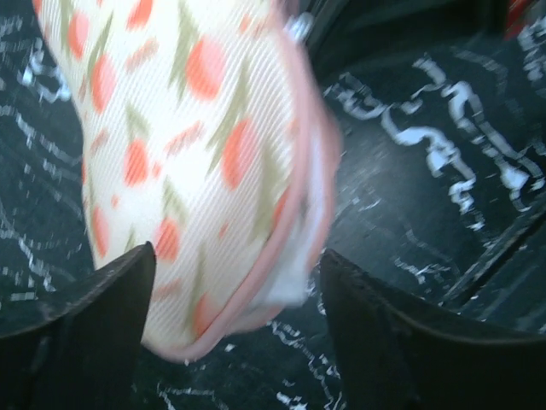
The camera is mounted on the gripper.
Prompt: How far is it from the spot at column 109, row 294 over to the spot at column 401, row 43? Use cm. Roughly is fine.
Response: 15 cm

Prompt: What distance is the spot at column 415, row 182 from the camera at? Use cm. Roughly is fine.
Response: 29 cm

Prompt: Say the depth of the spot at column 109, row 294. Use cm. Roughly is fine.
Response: 10 cm

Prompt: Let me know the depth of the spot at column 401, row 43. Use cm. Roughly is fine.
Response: 16 cm

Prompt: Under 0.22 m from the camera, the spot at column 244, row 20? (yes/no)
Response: yes

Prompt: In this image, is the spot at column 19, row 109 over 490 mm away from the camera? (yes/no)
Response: no

